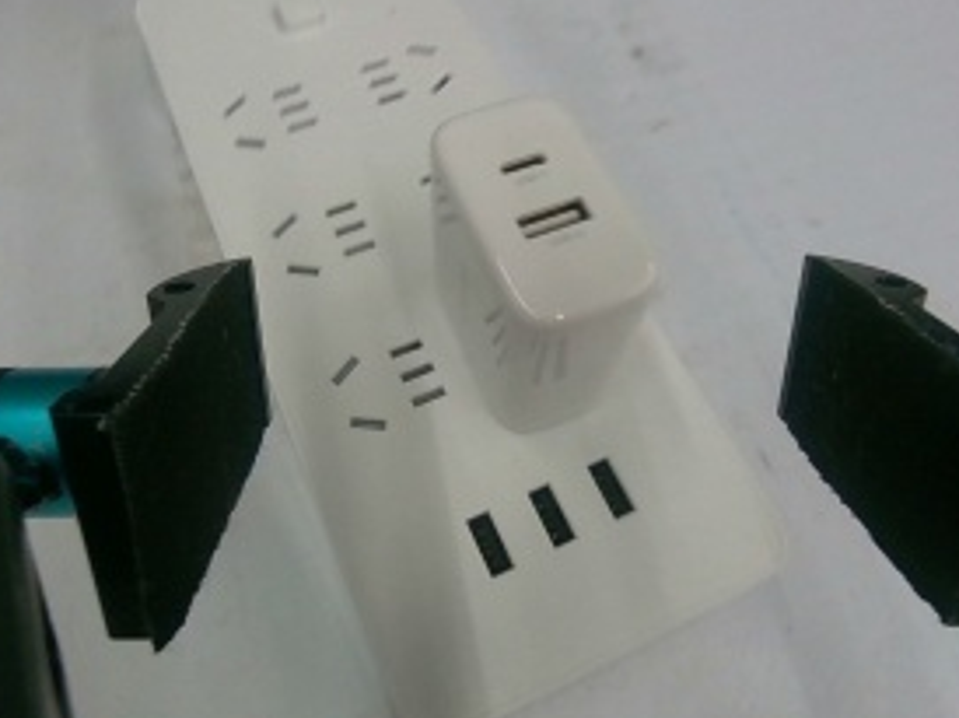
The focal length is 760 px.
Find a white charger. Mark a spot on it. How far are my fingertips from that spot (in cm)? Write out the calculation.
Where the fingertips would meet: pixel (525, 393), depth ≈ 11.2 cm
White charger: pixel (544, 264), depth ≈ 12.1 cm
Forward = object depth - fingertip depth = 12.1 - 11.2 = 0.9 cm
Right of the fingertips ≈ 0.4 cm
Down from the fingertips ≈ -2.0 cm
Straight-line distance = sqrt(forward^2 + right^2 + down^2) = sqrt(0.9^2 + 0.4^2 + (-2.0)^2) = 2.2 cm
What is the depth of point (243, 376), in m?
0.107
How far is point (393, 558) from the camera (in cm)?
14.9
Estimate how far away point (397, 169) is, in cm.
18.8
